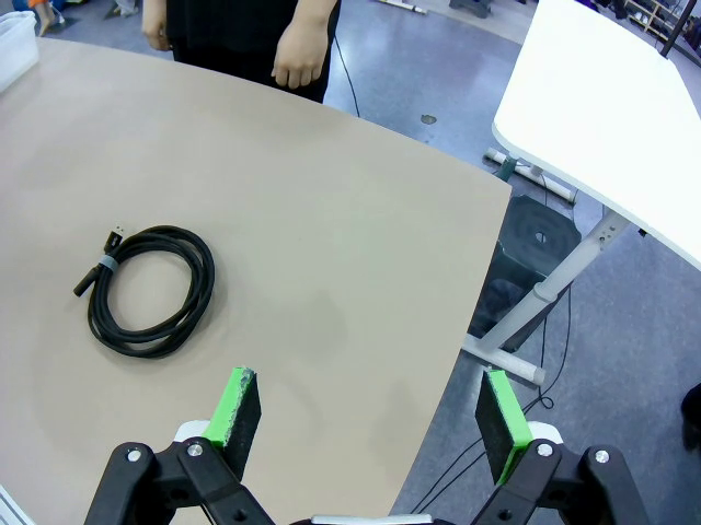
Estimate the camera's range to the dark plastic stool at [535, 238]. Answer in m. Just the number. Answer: 1.048
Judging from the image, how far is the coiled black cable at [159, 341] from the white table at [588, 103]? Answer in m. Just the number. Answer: 0.827
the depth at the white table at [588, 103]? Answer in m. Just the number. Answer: 0.638
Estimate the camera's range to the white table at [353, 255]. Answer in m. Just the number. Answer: 0.394
